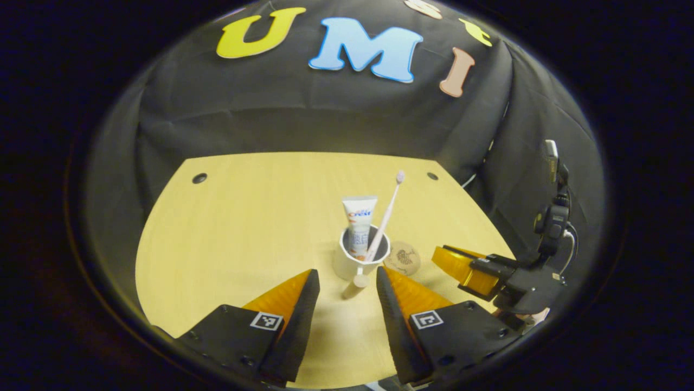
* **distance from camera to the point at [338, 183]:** 558 mm
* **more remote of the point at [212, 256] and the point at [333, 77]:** the point at [333, 77]
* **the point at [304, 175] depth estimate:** 562 mm
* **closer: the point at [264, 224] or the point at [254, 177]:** the point at [264, 224]
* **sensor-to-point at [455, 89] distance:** 511 mm
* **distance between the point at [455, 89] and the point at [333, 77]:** 549 mm
